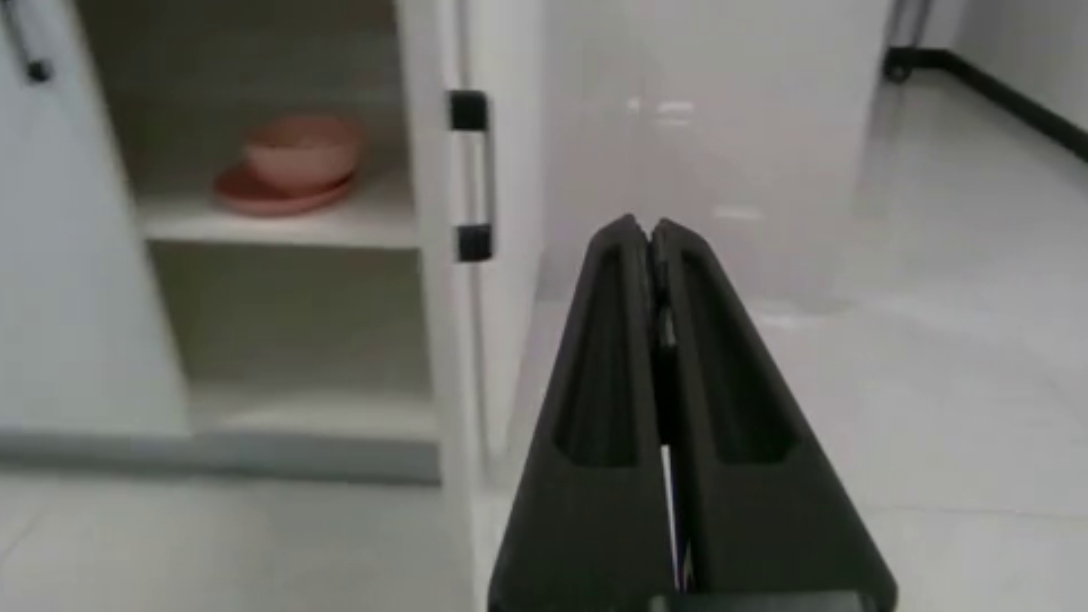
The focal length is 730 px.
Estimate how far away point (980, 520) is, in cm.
97.6
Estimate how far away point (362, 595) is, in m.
0.856
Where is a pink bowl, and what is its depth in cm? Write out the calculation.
Pixel: (301, 150)
Opposite edges: (247, 154), (360, 154)
Apparent span = 360 - 247 = 113 px
Real span ≈ 12.7 cm
Depth = focal length × real span / apparent span = 730 × 12.7 / 113 = 82.0 cm
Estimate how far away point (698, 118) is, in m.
1.329
